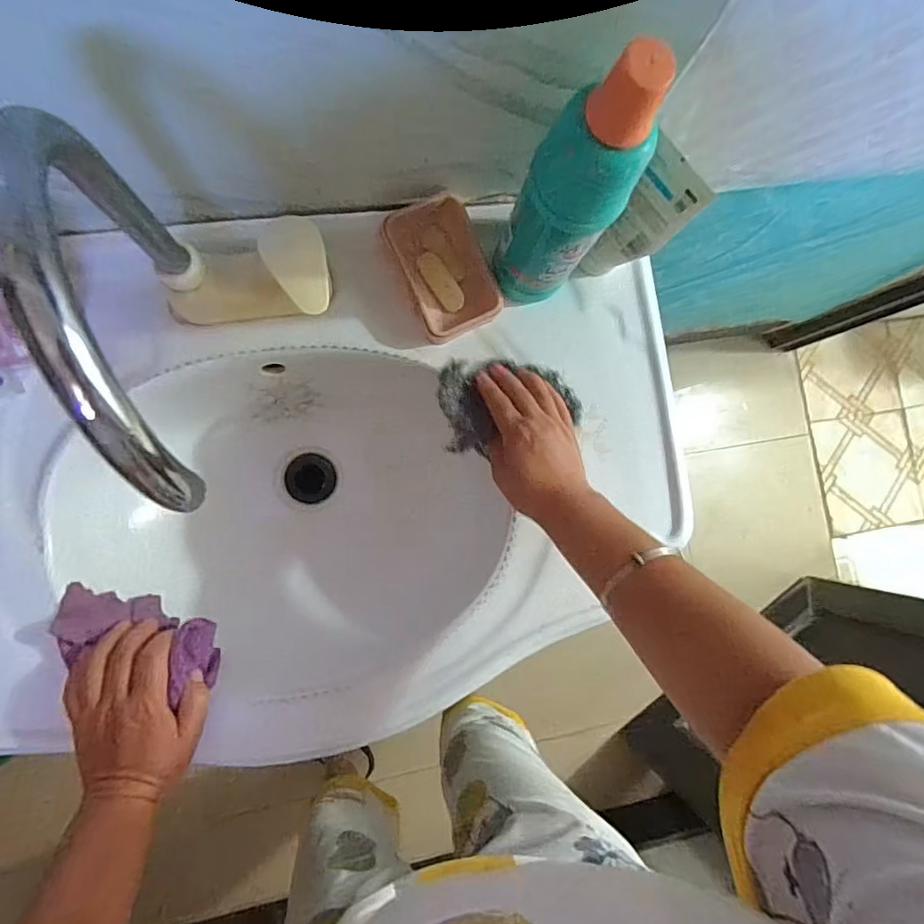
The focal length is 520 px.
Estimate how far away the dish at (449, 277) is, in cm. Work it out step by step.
Edge pixels: (416, 203), (470, 330)
Real size ≈ 12.7 cm
Size in pixels = √((470 − 416)² + (330 − 203)²) = 138 px
Distance from the camera = focal length × real size ÷ size in pixels = 520 × 12.7 ÷ 138 = 47.9 cm
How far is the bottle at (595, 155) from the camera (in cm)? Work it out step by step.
Edge pixels: (654, 38), (510, 304)
Real size ≈ 22.0 cm
Size in pixels = √((654 − 510)² + (304 − 38)²) = 302 px
Distance from the camera = focal length × real size ÷ size in pixels = 520 × 22.0 ÷ 302 = 37.9 cm
